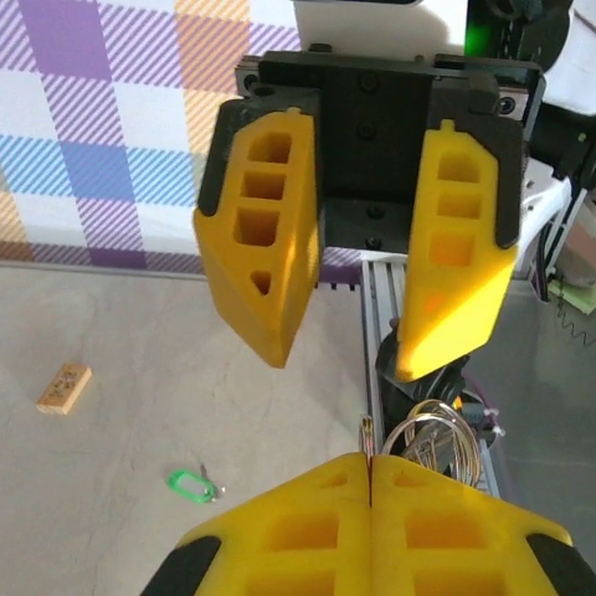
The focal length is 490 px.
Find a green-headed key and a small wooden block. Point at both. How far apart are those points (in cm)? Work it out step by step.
Green-headed key: at (190, 484), depth ≈ 48.7 cm
Small wooden block: at (65, 388), depth ≈ 54.0 cm
Gap in the image plane ≈ 18.2 cm
Depth gap = 54.0 - 48.7 = 5.3 cm
Distance = √(gap in the image plane² + depth gap²) = √(18.2² + 5.3²) = 19.0 cm
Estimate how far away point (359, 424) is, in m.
0.57
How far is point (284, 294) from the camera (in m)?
0.11
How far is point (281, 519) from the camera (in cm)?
7.2
